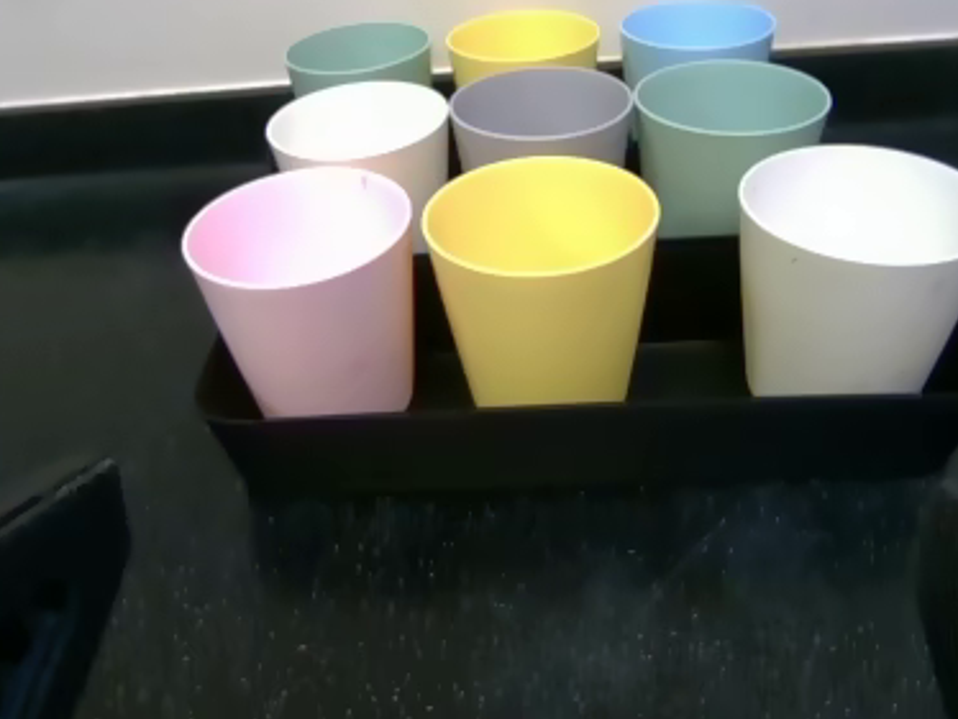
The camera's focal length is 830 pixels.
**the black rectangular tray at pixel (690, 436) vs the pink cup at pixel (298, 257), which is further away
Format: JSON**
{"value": "pink cup"}

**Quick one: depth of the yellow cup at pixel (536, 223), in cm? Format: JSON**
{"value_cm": 33.8}

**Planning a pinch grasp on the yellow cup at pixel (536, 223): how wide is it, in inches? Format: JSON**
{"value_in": 2.8}

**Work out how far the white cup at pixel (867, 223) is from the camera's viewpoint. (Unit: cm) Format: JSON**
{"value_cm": 32.1}

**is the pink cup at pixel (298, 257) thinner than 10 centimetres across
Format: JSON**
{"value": true}

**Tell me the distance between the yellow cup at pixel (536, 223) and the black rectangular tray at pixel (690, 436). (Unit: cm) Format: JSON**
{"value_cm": 10.4}

